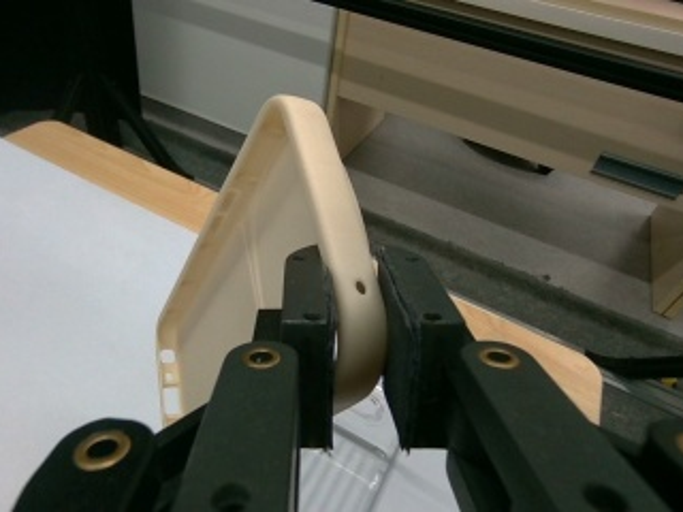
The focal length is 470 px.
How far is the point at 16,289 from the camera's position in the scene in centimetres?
41.2

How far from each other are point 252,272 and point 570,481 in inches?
5.90

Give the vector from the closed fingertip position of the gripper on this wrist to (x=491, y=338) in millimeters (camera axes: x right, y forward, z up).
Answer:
(150, 368, -77)

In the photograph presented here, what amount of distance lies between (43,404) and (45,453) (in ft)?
0.135

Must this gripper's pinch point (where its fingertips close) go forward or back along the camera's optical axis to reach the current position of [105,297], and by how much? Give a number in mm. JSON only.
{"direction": "forward", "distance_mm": 309}

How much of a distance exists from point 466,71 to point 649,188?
0.570 metres

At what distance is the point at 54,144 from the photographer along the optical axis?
0.622m

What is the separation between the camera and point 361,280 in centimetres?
9.4

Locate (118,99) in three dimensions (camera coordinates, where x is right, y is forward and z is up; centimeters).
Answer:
(-75.2, 150.6, 52.9)

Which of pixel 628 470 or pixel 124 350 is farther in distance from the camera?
pixel 124 350

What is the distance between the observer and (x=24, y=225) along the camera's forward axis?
1.555 feet

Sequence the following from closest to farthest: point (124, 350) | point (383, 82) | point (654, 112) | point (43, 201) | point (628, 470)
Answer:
1. point (628, 470)
2. point (124, 350)
3. point (43, 201)
4. point (654, 112)
5. point (383, 82)

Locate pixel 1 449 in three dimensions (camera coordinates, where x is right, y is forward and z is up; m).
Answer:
(-0.242, 0.311, -0.138)

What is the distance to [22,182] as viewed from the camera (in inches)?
20.65

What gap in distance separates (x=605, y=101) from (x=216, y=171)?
1.238 m

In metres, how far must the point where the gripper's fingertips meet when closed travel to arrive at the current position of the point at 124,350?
0.338

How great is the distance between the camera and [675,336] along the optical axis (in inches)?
55.64

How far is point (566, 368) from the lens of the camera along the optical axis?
1.535 ft

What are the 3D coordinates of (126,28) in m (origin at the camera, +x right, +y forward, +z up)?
(-0.647, 1.346, 0.686)

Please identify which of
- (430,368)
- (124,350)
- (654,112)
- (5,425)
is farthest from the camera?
(654,112)

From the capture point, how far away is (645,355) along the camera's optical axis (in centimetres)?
134.3

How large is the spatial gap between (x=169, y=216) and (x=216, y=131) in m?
1.348

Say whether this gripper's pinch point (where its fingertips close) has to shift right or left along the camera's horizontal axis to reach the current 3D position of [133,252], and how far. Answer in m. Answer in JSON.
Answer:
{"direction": "left", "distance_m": 0.219}

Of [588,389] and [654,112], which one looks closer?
[588,389]

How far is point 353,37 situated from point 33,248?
3.878 ft

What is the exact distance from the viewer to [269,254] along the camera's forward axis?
6.70 inches
